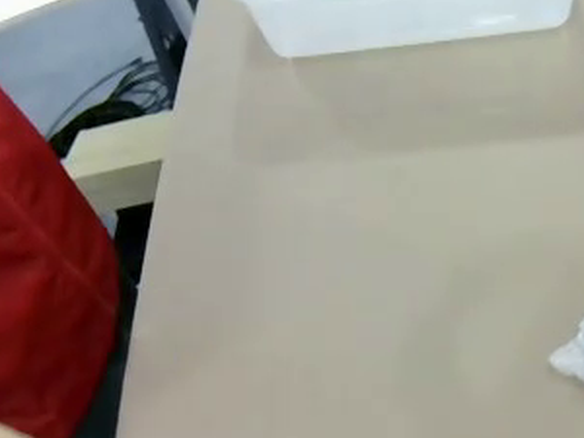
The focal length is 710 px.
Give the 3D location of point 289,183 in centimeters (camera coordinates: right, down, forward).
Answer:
(-0.3, -3.0, 60.5)

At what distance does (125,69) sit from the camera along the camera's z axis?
90.60 inches

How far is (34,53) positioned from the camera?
255.0 cm

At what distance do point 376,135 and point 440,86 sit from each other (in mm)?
78

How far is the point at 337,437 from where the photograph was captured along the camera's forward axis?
46.4cm

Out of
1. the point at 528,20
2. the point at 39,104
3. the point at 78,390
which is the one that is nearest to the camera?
the point at 528,20

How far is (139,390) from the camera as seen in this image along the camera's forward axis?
0.528m

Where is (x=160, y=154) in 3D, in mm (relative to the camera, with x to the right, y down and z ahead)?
(-316, -157, 1680)

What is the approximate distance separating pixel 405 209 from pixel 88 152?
1.362m

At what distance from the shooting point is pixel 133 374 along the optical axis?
53.8 cm

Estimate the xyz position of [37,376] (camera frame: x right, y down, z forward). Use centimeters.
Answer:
(-25.1, 14.8, 65.2)

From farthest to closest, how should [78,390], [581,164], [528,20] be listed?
[78,390] → [528,20] → [581,164]

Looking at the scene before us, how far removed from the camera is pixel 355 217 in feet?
1.855

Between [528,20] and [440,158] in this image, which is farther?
[528,20]

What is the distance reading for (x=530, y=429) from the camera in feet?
1.409

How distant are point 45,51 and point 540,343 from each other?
2.462m

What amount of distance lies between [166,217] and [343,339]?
0.209m

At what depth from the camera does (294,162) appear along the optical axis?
617 mm

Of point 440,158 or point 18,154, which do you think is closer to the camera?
point 440,158

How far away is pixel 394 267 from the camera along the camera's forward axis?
529 millimetres

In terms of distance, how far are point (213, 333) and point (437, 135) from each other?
0.818ft

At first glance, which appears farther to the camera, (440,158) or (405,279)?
(440,158)

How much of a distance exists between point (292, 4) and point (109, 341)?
40.1 cm
